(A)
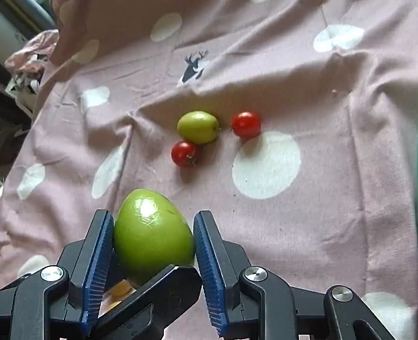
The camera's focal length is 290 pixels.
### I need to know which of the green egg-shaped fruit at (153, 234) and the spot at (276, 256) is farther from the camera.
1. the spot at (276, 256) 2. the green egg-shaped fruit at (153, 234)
1

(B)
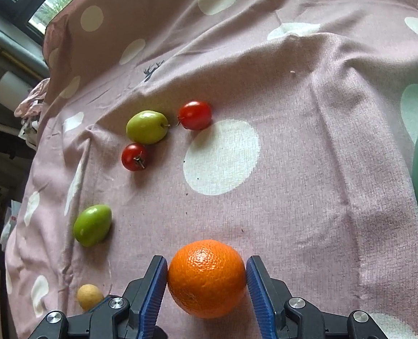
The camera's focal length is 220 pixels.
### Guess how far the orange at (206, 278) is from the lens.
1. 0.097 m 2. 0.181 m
1

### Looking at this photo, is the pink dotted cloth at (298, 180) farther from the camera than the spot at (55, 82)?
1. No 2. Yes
1

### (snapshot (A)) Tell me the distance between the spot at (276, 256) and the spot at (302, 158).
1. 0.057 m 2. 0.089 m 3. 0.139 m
2

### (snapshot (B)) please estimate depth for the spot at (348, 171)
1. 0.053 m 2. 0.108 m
2

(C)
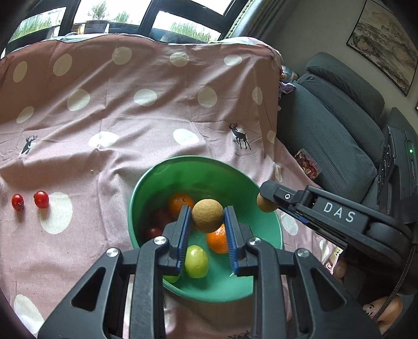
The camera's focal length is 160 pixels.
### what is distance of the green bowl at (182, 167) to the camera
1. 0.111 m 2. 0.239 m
2

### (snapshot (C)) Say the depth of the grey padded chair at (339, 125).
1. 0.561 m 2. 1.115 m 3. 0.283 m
1

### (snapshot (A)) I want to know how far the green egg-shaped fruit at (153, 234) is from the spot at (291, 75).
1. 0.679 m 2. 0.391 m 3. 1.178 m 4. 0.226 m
4

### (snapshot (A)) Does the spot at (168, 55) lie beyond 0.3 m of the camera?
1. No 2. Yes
2

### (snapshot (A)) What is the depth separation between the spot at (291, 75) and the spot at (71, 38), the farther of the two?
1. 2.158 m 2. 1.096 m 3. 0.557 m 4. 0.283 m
4

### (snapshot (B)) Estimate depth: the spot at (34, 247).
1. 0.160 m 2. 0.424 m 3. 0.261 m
3

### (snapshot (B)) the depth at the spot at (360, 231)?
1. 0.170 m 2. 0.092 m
2

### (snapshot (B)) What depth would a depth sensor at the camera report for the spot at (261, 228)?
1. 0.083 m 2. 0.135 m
2

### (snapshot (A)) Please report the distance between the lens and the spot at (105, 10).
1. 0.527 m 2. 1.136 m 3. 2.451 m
1

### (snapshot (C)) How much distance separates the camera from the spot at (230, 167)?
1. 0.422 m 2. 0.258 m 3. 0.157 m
2

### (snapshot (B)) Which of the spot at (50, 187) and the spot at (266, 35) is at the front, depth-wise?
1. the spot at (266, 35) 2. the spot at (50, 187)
1

